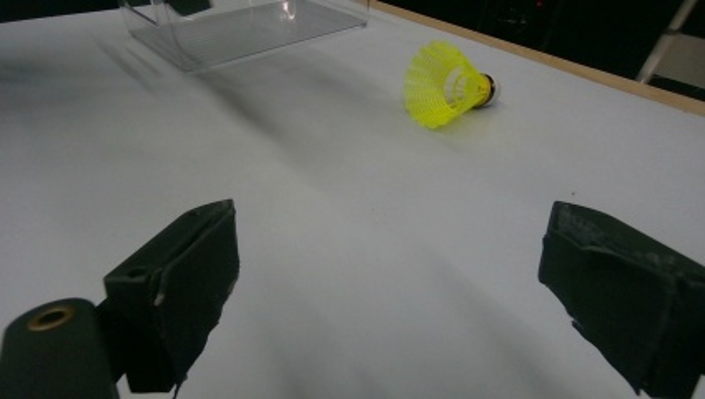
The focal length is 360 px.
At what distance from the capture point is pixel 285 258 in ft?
0.621

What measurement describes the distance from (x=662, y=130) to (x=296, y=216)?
0.305 metres

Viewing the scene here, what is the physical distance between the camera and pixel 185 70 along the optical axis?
0.354 metres

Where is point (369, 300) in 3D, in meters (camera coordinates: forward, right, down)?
(0.172, 0.009, 0.048)

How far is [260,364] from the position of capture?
5.82 inches

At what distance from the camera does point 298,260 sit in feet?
0.618

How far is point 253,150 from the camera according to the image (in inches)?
10.24

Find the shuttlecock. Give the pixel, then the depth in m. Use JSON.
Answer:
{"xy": [444, 85], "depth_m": 0.282}

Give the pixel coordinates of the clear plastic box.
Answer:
[241, 25]

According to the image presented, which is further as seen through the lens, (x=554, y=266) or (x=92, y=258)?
(x=92, y=258)

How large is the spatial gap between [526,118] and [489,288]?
0.185 m

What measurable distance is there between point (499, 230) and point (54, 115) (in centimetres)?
34.5

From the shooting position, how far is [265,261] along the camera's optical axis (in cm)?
18.7

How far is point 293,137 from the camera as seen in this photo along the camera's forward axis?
273 mm

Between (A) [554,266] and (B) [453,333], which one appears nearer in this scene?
(A) [554,266]

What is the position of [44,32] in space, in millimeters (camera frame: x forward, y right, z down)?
(422, -362, -196)

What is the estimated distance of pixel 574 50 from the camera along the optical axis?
1.063m

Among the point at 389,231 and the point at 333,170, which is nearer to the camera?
the point at 389,231
